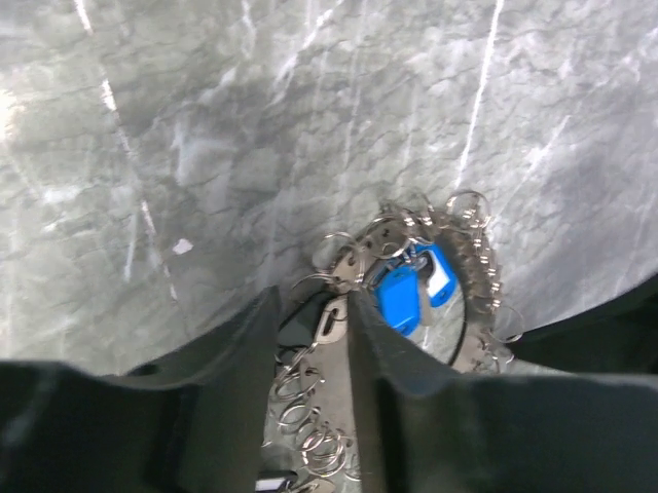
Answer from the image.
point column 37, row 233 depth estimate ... 130 millimeters
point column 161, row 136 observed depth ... 141 millimeters
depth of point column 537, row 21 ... 221 millimeters
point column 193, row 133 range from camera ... 146 millimeters
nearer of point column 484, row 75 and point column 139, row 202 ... point column 139, row 202
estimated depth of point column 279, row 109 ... 160 millimeters
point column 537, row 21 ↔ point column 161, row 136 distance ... 211 millimeters
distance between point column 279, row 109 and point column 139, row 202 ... 64 millimeters
